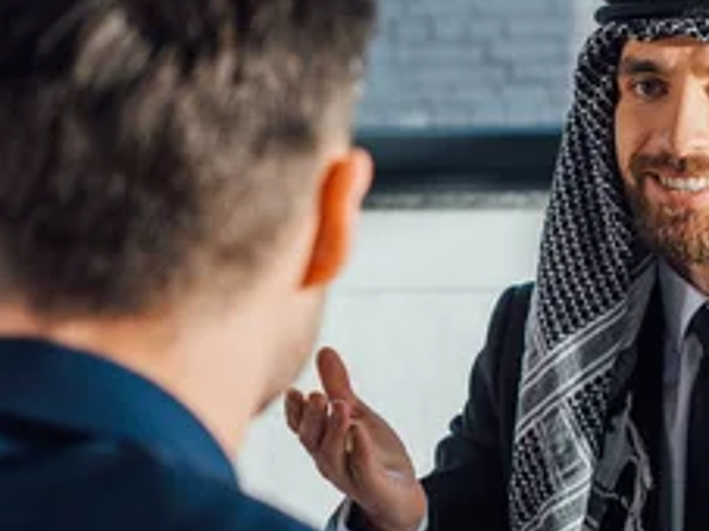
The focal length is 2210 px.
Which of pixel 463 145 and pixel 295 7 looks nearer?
pixel 295 7

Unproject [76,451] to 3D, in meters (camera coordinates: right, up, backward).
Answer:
(-0.10, -0.07, -0.79)

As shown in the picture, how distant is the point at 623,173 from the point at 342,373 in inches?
15.6

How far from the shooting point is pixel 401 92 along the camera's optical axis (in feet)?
18.0

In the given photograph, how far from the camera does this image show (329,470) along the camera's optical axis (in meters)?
2.08

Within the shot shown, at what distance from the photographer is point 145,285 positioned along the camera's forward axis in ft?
2.69

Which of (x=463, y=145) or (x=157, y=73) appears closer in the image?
(x=157, y=73)

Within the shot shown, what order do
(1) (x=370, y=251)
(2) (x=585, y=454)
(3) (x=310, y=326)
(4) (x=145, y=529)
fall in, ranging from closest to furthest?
(4) (x=145, y=529) < (3) (x=310, y=326) < (2) (x=585, y=454) < (1) (x=370, y=251)

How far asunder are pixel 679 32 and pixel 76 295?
1414 millimetres

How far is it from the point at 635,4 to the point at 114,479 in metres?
1.49

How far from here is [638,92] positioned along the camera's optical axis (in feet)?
7.29

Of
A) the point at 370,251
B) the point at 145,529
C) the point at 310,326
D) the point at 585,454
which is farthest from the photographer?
the point at 370,251

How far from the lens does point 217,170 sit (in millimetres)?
809

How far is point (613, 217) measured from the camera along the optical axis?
2.26m

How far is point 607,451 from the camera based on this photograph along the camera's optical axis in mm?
2219

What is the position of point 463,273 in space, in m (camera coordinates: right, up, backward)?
(0.21, -0.02, -4.28)

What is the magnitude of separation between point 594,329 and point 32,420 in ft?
4.81

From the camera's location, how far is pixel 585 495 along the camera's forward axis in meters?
2.16

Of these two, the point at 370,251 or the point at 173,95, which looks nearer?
the point at 173,95

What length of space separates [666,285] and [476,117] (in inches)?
113

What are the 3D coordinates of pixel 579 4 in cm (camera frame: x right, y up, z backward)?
(53, 61, -521)

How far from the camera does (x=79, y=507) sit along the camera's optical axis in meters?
0.76

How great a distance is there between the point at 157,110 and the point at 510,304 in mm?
1623
